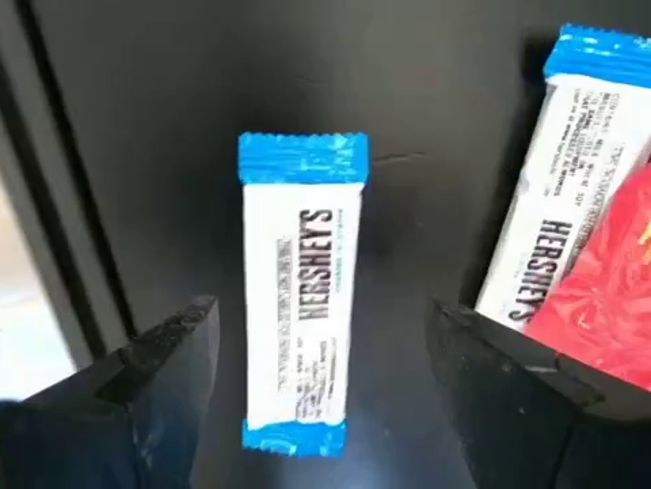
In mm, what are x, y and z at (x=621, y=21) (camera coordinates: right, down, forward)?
(76, -57, 120)

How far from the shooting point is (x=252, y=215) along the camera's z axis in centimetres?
10.6

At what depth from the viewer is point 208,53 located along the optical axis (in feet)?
0.366

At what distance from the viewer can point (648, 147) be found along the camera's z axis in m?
0.124

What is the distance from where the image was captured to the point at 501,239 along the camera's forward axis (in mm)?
132

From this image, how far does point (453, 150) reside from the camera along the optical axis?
12.6cm

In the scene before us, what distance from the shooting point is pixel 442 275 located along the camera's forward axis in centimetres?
13.7

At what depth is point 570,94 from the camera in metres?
0.116

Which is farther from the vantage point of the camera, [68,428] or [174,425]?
[174,425]

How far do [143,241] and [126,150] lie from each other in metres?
0.027

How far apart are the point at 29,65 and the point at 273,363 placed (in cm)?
10.2

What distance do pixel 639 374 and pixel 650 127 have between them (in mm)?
69

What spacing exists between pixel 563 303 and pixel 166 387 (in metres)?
0.112

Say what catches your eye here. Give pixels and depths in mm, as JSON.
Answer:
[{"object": "blue-and-white candy bar", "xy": [301, 288], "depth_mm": 113}]

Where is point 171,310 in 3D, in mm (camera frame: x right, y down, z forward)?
(-48, 20, 133)

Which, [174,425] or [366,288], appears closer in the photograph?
[174,425]

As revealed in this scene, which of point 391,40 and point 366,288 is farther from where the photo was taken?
point 366,288

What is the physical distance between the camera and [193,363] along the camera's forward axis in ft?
0.251
